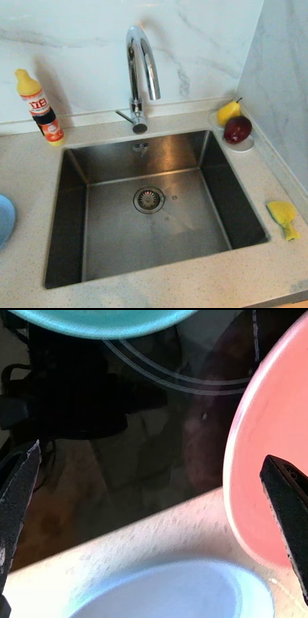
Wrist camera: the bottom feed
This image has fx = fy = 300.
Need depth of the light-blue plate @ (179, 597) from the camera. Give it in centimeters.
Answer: It's about 26.8 centimeters away.
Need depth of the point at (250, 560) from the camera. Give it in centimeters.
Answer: It's about 26.6 centimeters away.
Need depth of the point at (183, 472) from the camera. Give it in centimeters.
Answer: It's about 20.3 centimeters away.
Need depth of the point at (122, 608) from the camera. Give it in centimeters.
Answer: It's about 25.3 centimeters away.
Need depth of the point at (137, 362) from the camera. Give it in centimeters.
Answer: It's about 16.0 centimeters away.
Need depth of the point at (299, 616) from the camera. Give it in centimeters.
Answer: It's about 33.2 centimeters away.
